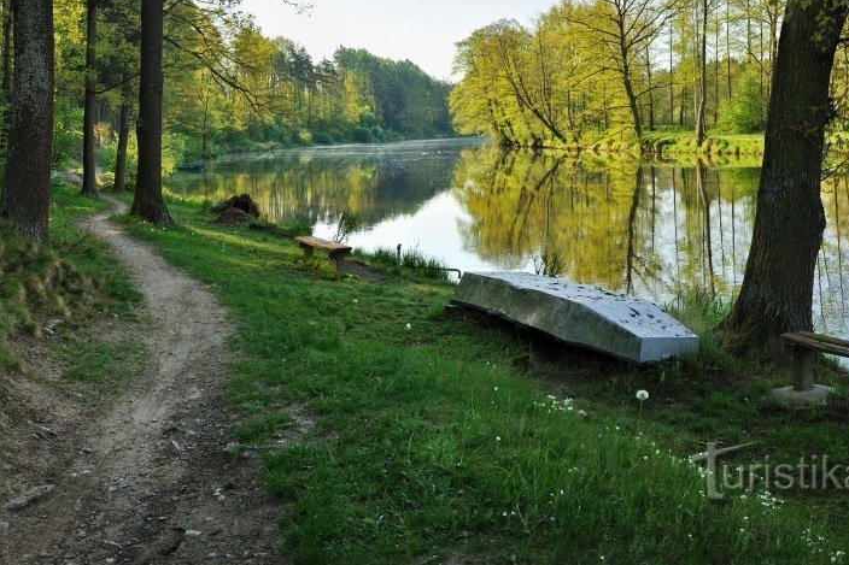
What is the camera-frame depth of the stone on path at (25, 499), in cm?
489.5
